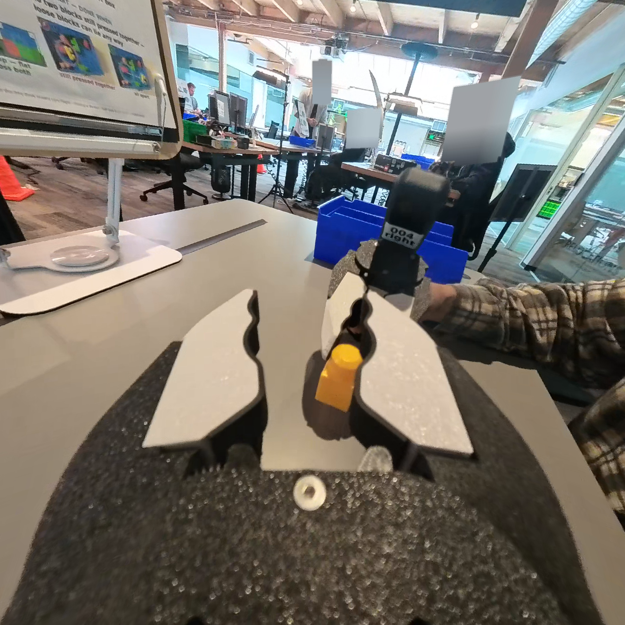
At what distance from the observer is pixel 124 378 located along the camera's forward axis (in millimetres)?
236

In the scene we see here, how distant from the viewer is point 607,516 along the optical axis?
0.220 m

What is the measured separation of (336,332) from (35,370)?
262 millimetres

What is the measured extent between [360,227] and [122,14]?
0.400 meters

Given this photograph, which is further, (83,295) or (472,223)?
(472,223)

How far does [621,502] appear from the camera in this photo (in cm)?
26.2

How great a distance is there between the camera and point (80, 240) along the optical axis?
16.28 inches

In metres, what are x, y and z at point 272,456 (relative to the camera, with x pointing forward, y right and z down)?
(0.206, -0.032, 0.113)

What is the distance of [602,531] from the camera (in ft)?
0.685

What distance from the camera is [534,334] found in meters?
0.367

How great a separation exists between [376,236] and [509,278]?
3.556 meters

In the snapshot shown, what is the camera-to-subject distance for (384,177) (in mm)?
1626

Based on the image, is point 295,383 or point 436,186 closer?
point 436,186

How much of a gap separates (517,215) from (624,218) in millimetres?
2304

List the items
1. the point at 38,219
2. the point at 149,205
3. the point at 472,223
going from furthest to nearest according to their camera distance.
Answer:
the point at 149,205 > the point at 38,219 > the point at 472,223

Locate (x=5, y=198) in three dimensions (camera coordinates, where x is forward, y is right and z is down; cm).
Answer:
(216.2, -252.9, -94.3)

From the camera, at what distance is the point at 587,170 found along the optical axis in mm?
3054
